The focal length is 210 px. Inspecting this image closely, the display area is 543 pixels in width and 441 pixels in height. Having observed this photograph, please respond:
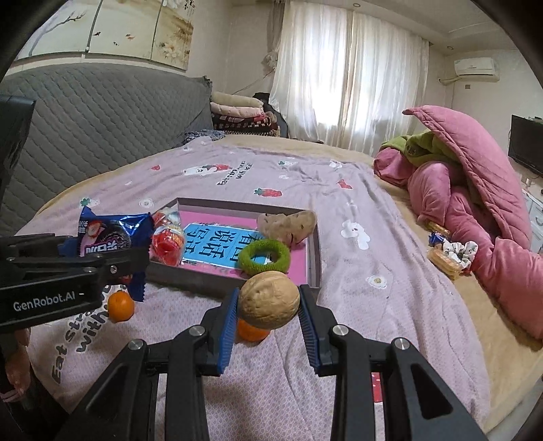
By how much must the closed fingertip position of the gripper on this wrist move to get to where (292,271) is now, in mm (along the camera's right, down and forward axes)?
(30, 11, 155)

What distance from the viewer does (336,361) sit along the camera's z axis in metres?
0.063

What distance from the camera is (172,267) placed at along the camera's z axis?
23.1 centimetres

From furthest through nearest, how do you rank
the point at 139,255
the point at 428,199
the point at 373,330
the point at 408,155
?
the point at 408,155 > the point at 428,199 > the point at 373,330 > the point at 139,255

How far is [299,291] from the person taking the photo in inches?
4.29

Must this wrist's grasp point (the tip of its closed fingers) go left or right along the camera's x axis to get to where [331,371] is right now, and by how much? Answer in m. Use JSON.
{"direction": "right", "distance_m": 0.021}

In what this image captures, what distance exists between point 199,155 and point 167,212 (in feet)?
2.023

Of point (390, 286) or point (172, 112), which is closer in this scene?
point (390, 286)

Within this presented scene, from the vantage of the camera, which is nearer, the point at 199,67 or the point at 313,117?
the point at 199,67

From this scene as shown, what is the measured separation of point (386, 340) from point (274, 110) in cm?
262.7

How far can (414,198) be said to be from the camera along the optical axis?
0.583 metres

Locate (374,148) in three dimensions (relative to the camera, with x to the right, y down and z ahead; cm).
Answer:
(147.8, -126.6, 248.7)

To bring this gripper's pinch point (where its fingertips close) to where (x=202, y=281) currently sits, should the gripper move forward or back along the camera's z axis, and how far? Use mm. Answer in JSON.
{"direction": "forward", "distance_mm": 105}

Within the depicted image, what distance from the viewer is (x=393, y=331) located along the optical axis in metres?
0.209

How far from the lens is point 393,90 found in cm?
194.9

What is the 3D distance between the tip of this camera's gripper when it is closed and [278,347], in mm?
101

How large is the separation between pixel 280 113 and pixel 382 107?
1.430 metres

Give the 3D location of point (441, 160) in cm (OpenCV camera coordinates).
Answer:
(62.5, -28.1, 52.8)

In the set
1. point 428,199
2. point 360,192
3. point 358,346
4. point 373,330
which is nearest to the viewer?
point 358,346

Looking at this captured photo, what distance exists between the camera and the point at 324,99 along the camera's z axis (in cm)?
223.2

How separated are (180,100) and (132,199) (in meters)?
1.181

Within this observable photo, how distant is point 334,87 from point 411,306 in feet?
9.420

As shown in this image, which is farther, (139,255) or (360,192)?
(360,192)

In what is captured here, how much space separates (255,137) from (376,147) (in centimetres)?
192.5

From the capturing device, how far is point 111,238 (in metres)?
0.120

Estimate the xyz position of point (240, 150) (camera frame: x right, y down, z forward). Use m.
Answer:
(-0.147, -0.432, 0.964)

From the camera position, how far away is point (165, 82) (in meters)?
0.956
